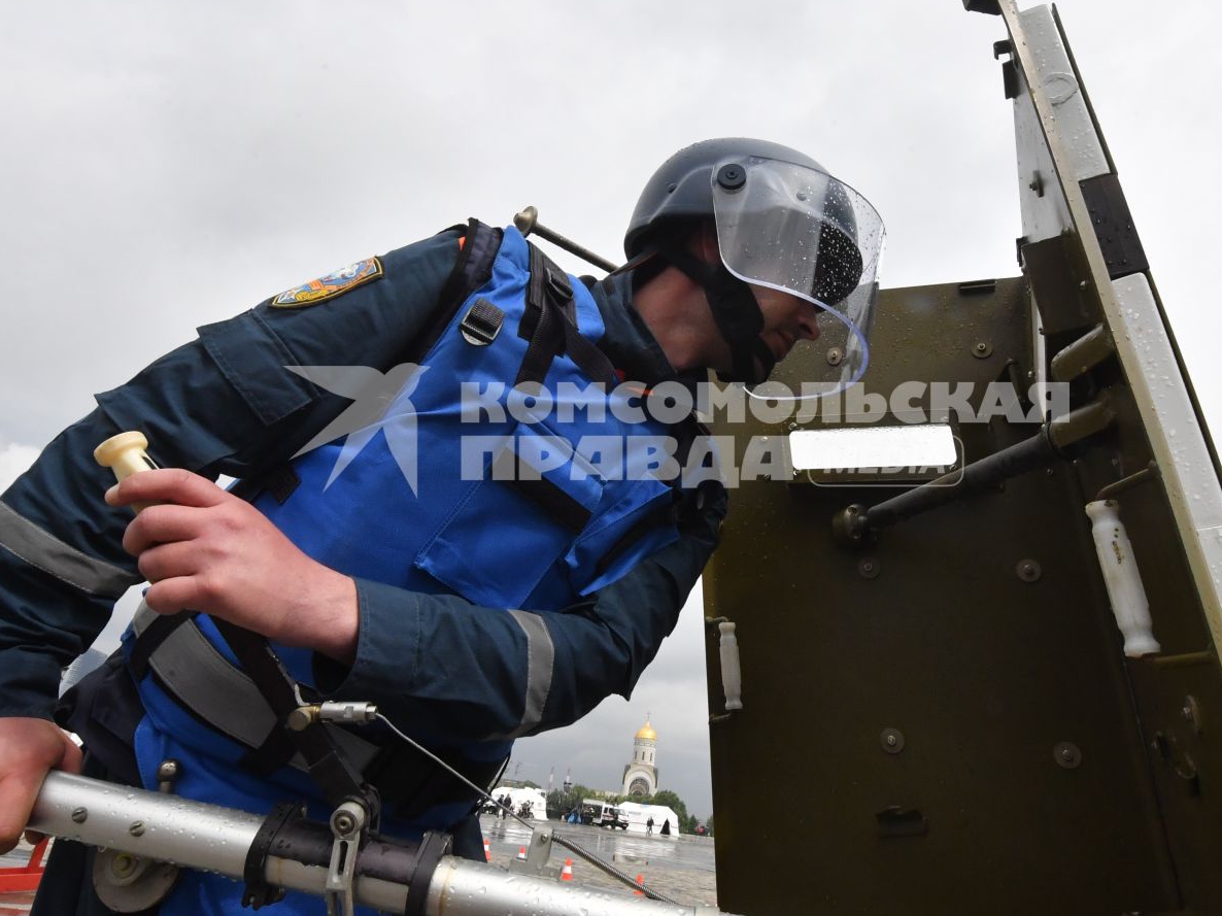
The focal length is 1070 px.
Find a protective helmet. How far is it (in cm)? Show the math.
Location: (766, 244)
Edge pixels: (663, 164), (869, 328)
Size in the image = sqrt((869 - 663)^2 + (328 - 164)^2) = 263 px
Physical size: about 31.2 cm
Distance = focal length * physical size / size in the image = 1070 * 31.2 / 263 = 126.9 cm
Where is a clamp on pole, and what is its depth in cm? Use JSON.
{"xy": [344, 889], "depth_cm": 76.4}
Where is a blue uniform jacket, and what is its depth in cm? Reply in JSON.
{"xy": [255, 431], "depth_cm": 93.8}
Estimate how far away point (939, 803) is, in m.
1.292
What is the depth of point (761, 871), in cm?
131.5
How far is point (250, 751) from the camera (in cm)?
88.7
